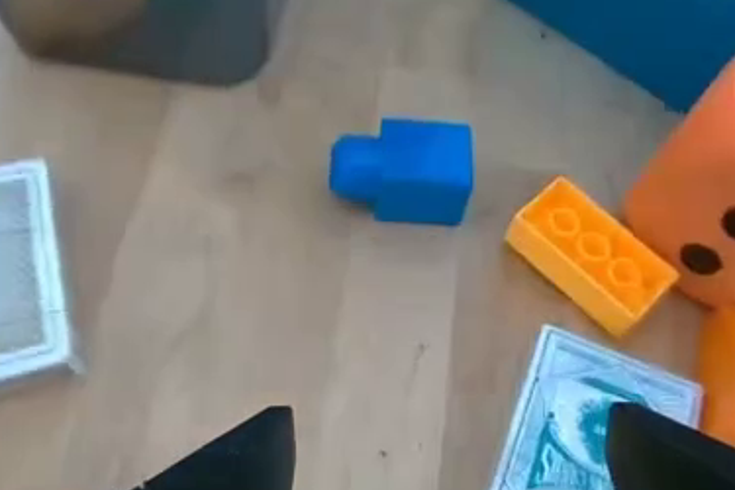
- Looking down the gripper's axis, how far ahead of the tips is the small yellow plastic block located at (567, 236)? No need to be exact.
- About 16 centimetres.
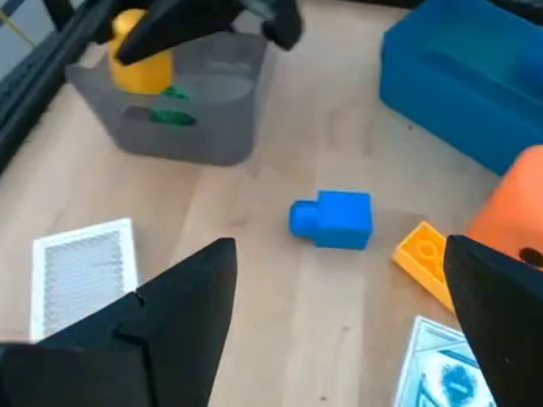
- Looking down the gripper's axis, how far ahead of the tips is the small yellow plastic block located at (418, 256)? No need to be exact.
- About 16 centimetres.
